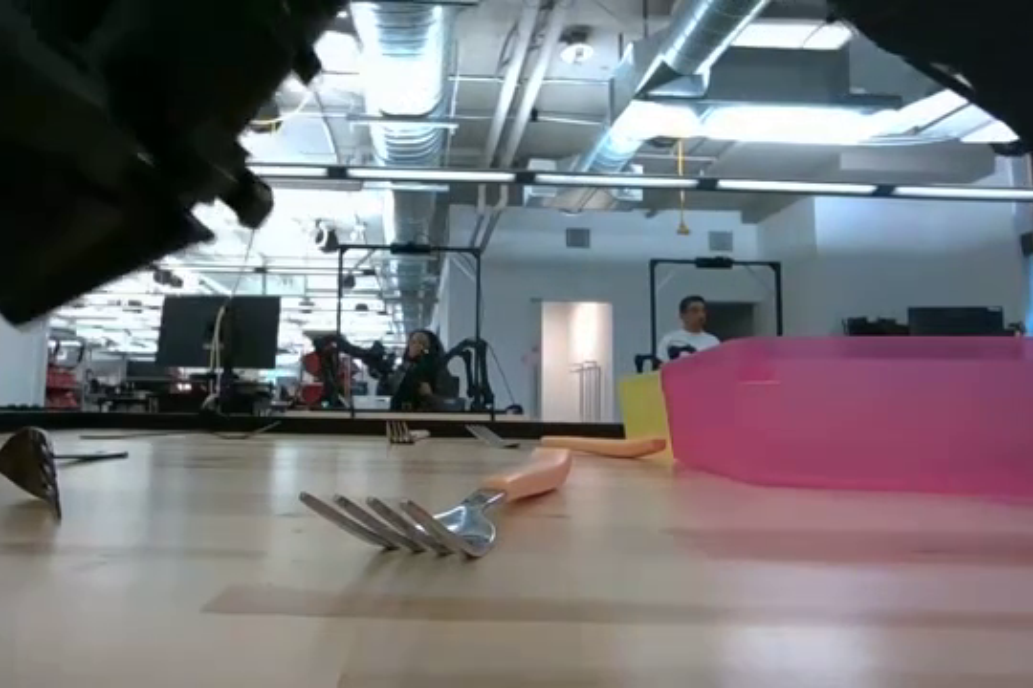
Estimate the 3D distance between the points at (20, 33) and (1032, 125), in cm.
45.7
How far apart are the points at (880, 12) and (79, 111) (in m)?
0.376
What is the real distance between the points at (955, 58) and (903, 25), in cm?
3.4
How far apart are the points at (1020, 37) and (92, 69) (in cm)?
40.6
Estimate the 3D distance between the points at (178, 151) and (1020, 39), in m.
0.392
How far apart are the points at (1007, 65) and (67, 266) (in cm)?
45.1
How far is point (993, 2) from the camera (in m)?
0.292
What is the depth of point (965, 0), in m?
0.297
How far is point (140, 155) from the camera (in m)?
0.241
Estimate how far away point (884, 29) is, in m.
0.325
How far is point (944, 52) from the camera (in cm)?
32.4
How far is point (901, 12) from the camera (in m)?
0.314
